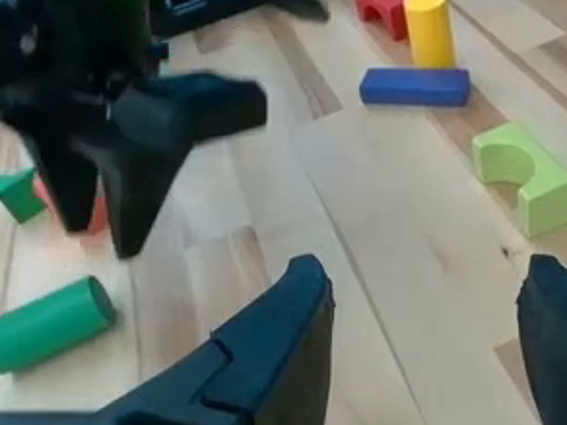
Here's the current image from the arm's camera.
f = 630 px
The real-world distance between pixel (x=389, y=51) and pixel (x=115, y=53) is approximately 27.2 centimeters.
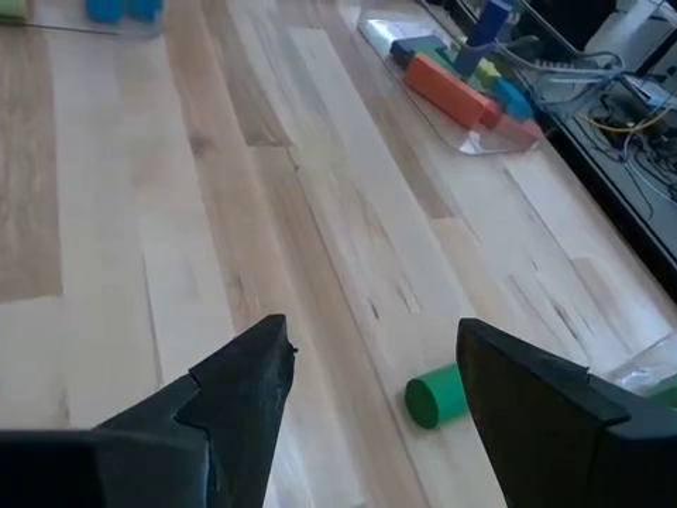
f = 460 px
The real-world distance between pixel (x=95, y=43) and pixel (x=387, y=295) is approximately 31.3 centimeters.
